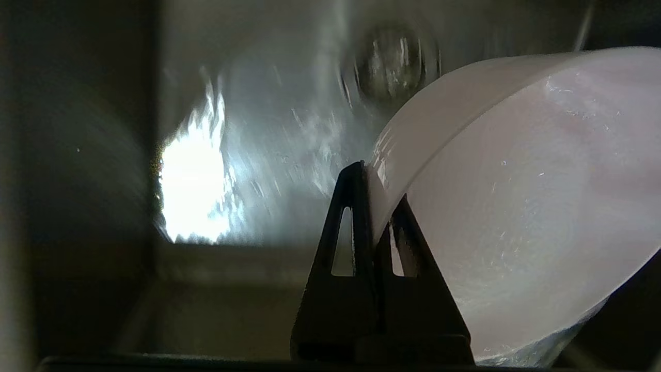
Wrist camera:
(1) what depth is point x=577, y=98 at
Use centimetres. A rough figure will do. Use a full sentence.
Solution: Measured from the camera, point x=577, y=98 is 13cm away.
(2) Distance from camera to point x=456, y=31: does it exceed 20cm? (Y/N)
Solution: Y.
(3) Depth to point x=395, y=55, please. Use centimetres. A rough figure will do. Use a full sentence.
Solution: The image puts point x=395, y=55 at a depth of 39cm.
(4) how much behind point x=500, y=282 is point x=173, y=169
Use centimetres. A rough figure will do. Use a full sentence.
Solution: Seen from the camera, point x=173, y=169 lies further off than point x=500, y=282 by about 19cm.
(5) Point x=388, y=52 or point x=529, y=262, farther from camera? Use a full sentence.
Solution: Of point x=388, y=52 and point x=529, y=262, the one sitting further away is point x=388, y=52.
